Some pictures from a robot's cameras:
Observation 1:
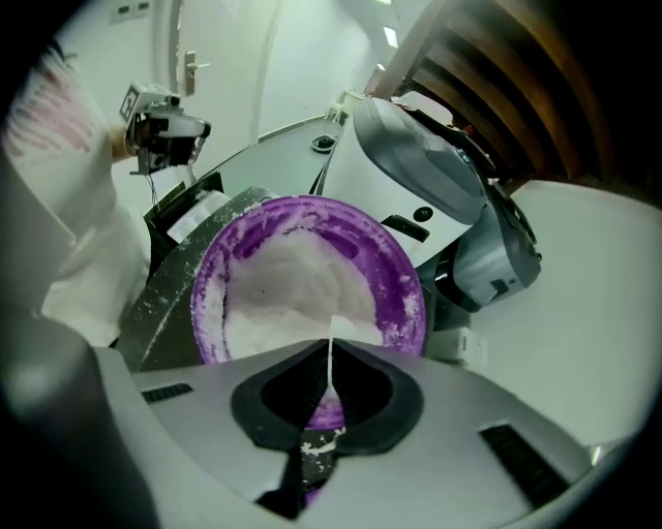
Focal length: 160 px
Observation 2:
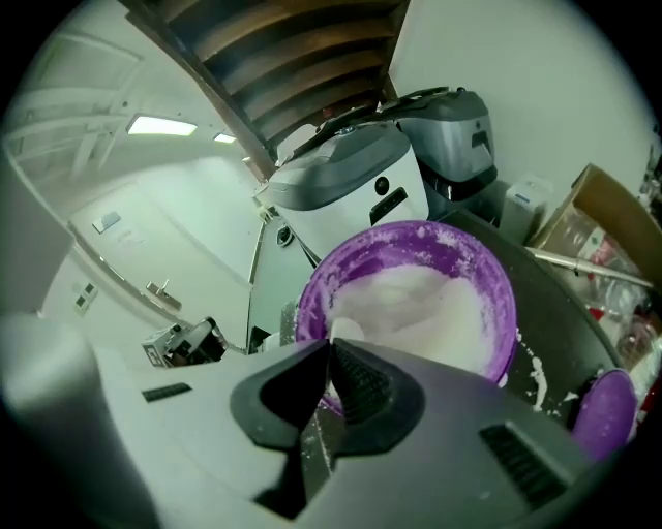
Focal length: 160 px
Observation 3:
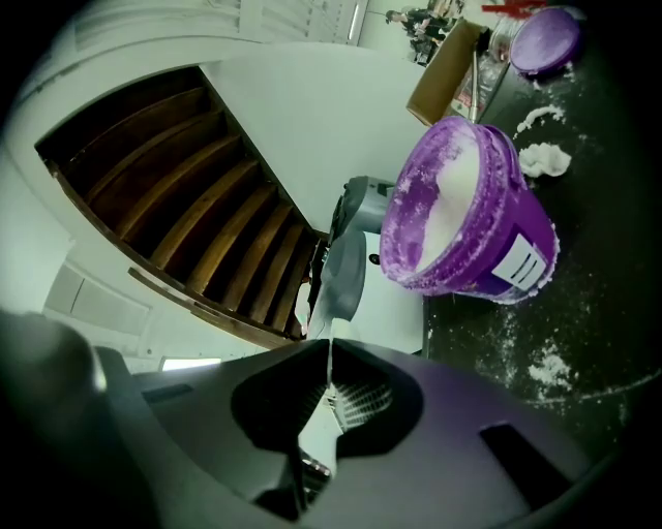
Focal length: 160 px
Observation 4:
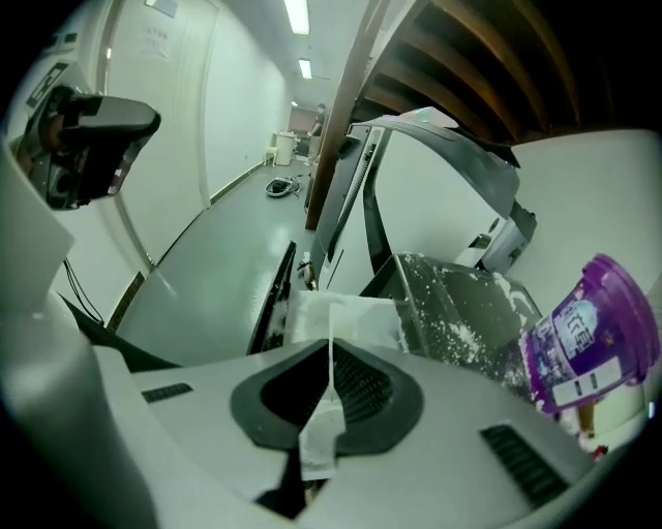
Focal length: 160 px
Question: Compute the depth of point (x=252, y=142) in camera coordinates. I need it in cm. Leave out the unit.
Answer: 233.5

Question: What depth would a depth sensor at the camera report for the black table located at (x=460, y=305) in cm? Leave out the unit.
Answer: 13.9

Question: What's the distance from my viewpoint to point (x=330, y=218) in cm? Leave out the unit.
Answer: 70.4

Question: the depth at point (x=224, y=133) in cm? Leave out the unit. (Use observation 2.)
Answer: 244.0

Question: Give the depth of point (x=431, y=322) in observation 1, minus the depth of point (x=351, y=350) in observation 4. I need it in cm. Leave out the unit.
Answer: 22.4

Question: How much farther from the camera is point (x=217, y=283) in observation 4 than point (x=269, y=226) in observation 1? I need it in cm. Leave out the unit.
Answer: 85.6

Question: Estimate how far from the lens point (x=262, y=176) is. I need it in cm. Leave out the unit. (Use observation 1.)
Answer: 153.4

